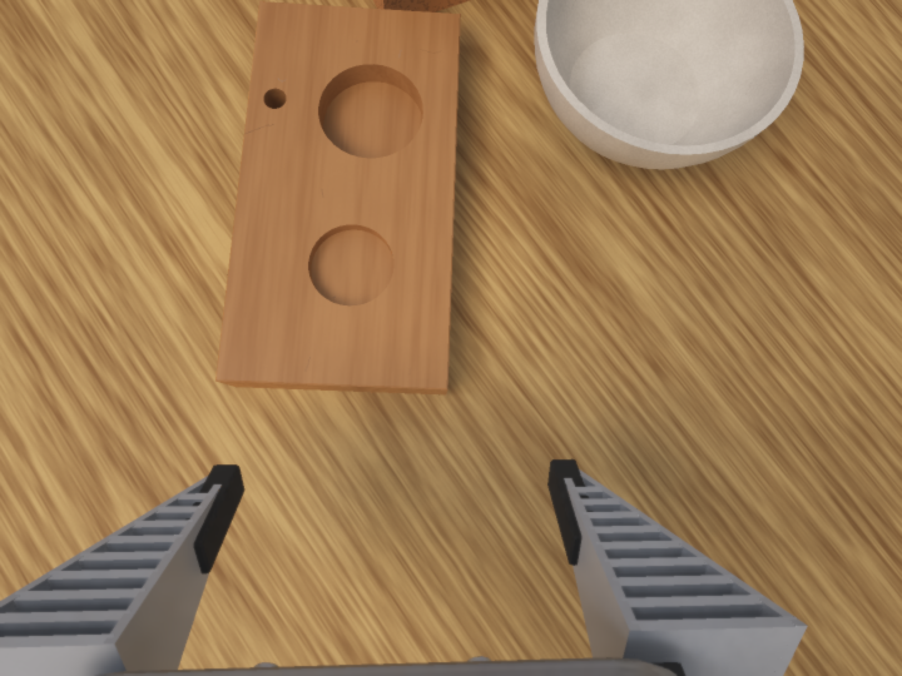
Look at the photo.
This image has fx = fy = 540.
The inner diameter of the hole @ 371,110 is 39 mm.
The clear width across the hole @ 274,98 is 8 mm.
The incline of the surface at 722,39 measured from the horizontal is 55 degrees.
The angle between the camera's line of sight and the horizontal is 79 degrees.
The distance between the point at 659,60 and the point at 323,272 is 162 mm.
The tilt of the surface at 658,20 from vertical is 43 degrees.
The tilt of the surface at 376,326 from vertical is 90 degrees.
